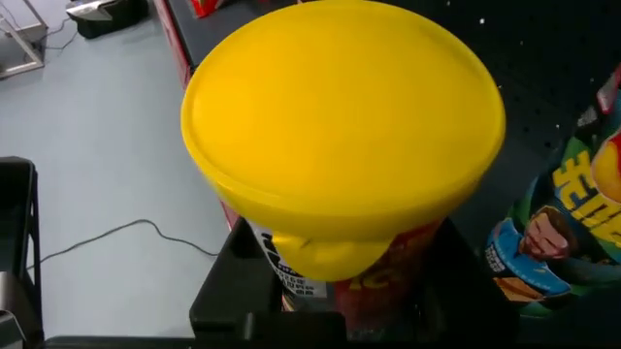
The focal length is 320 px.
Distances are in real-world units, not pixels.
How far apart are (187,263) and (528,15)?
1.258 meters

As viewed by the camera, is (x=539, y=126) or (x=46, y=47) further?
(x=46, y=47)

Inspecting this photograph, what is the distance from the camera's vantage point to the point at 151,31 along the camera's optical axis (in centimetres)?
236.5

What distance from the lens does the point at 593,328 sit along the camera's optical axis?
8.75 inches

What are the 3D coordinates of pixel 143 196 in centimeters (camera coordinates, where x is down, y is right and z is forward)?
(9.9, -75.2, 146.1)

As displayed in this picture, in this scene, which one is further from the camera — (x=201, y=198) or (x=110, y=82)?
(x=110, y=82)

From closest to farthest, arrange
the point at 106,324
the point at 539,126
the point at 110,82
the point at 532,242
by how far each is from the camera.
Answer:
the point at 532,242 → the point at 539,126 → the point at 106,324 → the point at 110,82

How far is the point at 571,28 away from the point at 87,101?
2.325 metres

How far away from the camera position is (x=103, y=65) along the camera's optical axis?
2.165 meters

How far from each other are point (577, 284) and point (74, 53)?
9.673 feet

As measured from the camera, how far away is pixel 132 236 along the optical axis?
1344mm

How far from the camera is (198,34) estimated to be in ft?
1.748

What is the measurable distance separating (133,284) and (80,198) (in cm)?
59.1

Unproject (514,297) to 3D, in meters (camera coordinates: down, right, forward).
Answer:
(0.086, 0.146, 0.223)

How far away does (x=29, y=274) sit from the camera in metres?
0.408

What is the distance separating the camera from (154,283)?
47.58 inches

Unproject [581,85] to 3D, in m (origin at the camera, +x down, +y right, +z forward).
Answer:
(-0.078, 0.241, 0.279)

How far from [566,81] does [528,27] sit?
61 millimetres

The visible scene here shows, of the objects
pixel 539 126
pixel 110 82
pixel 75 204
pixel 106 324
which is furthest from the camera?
pixel 110 82

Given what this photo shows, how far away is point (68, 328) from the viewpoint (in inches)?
45.05

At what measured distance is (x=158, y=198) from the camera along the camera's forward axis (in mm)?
1444

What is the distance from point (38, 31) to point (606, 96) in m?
3.250

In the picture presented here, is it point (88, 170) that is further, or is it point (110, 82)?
point (110, 82)
